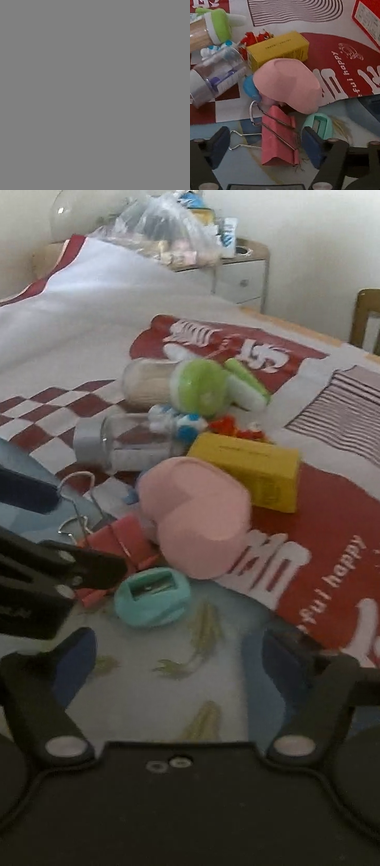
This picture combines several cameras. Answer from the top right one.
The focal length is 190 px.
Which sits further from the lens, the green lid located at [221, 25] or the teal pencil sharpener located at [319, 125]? The green lid
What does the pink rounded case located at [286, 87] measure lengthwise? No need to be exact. 73 mm
